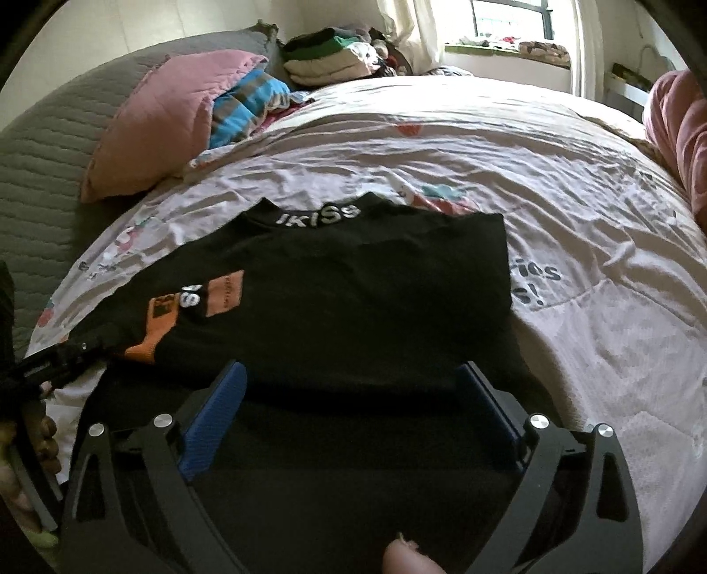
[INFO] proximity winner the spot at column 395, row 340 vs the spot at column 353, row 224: spot at column 395, row 340
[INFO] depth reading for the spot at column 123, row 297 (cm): 28.0
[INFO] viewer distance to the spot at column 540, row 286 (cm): 18.7
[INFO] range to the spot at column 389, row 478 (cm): 11.7
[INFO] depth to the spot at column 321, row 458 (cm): 13.4
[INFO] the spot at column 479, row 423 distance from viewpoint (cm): 8.5
